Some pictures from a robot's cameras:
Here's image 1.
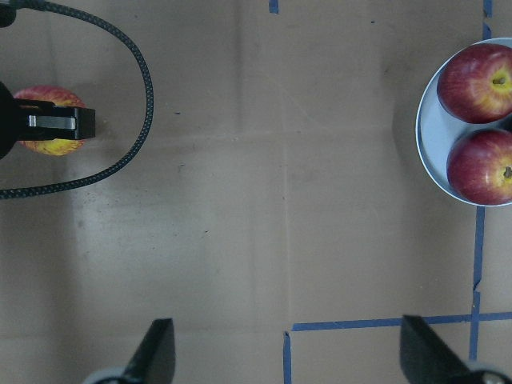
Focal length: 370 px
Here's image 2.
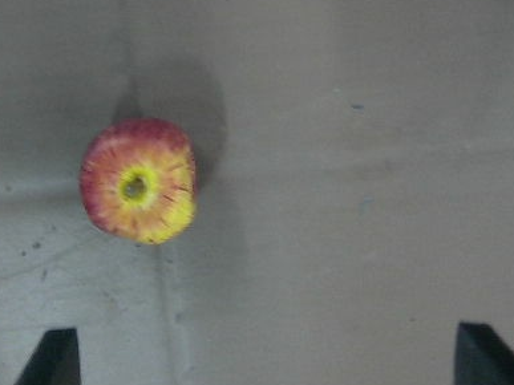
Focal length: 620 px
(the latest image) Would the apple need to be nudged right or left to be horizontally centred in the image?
right
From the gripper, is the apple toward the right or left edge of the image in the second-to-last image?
right
